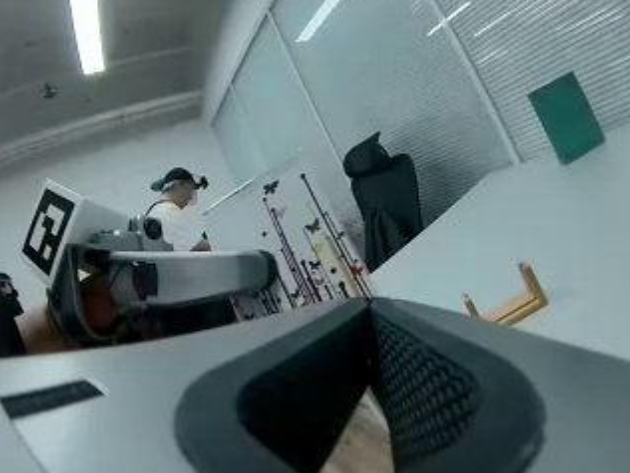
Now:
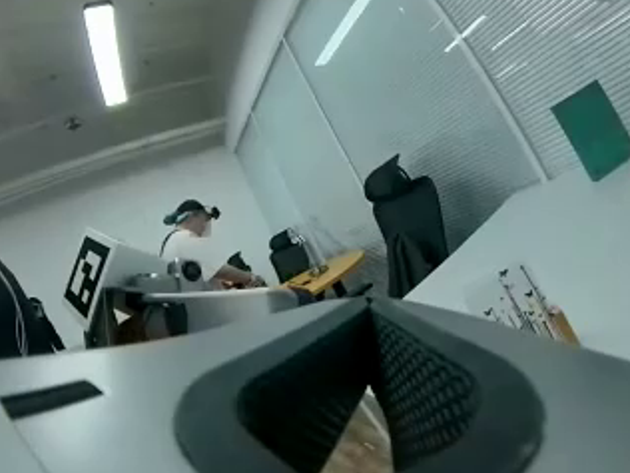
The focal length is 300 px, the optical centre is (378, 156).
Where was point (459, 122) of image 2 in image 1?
[439, 104]
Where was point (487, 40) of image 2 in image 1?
[471, 27]
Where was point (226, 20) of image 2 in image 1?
out of view
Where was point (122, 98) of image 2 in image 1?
[100, 67]
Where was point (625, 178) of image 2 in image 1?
[593, 166]
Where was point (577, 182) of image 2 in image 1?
[547, 166]
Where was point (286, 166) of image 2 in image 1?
[264, 141]
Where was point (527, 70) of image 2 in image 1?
[507, 58]
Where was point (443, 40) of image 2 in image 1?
[428, 23]
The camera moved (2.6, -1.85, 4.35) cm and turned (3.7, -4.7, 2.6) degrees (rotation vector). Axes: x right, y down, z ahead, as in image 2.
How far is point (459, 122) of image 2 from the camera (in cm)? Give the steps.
Same point in image 1: (439, 104)
Lens distortion: small
With the camera's turn undone = (439, 104) rotated by (-3.7, 4.7, -2.6) degrees = (462, 120)
Parallax in x = 462 - 459 = 3 px, too small to triangulate
Estimated depth ≈ 139.3 cm
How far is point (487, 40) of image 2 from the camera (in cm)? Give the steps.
Same point in image 1: (471, 27)
Lens distortion: too large to triangulate
Estimated depth ≈ 116.4 cm
